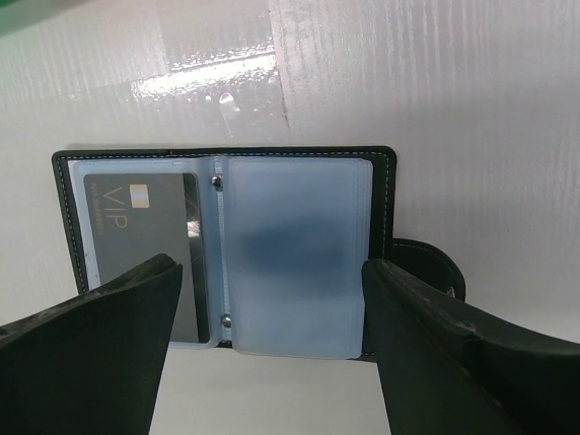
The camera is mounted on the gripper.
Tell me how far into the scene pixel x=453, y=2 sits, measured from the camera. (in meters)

0.16

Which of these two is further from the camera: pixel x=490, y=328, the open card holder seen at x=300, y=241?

open card holder seen at x=300, y=241

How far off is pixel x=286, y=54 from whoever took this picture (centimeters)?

17

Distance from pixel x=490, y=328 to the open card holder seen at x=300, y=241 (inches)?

4

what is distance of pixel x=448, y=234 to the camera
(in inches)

7

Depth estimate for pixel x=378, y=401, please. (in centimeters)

21

